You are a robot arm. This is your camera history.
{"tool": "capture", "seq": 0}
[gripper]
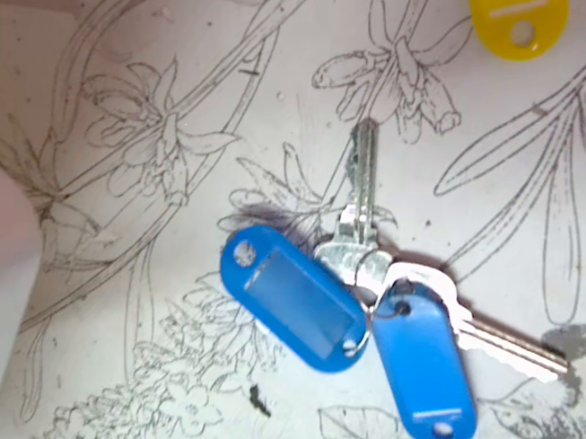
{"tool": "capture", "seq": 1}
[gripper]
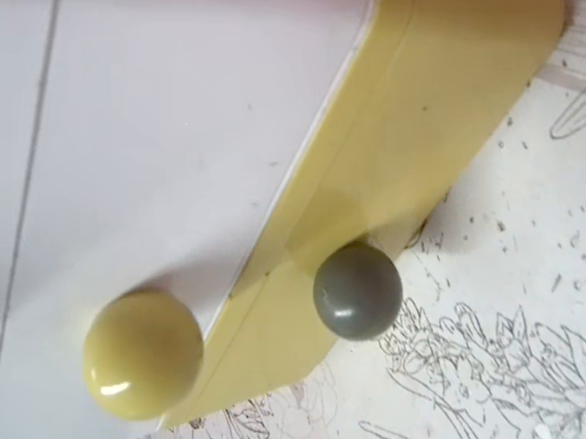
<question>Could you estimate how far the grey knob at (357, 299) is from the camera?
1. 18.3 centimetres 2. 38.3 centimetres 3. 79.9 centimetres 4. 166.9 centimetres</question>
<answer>1</answer>
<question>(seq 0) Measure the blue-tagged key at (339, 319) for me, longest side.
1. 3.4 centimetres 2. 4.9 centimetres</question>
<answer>2</answer>
